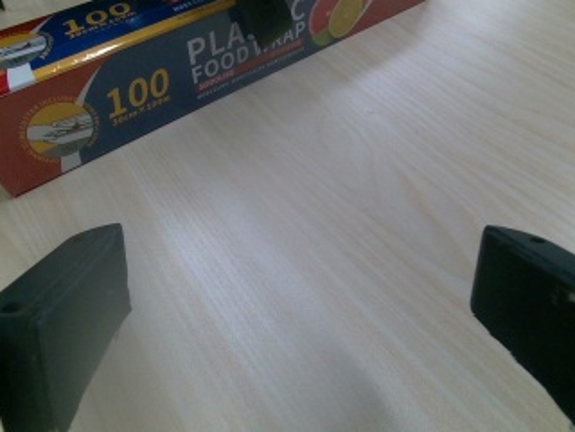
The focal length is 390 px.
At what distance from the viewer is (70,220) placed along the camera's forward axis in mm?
181

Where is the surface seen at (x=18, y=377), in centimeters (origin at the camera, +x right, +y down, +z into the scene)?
(-4.2, 2.5, 5.8)

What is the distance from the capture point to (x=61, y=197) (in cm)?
18.8

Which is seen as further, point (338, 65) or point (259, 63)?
point (338, 65)

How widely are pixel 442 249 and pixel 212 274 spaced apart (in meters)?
0.106

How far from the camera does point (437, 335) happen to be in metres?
0.161

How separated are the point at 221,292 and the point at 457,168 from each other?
0.466ft

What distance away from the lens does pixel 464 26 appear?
0.991 ft

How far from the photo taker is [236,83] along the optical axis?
24.0 cm

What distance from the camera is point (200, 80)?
219mm

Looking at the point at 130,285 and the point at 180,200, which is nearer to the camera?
the point at 130,285

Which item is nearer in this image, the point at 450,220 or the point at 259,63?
the point at 450,220

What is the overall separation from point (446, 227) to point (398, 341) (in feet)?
0.212

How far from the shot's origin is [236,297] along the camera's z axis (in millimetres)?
165

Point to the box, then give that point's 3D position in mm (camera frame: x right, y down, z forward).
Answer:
(153,85), at (-70, -68, 200)

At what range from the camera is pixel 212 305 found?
0.162 meters

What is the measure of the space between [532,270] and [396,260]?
0.336 feet

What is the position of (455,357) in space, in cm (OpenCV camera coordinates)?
(6.6, 5.5, 15.7)
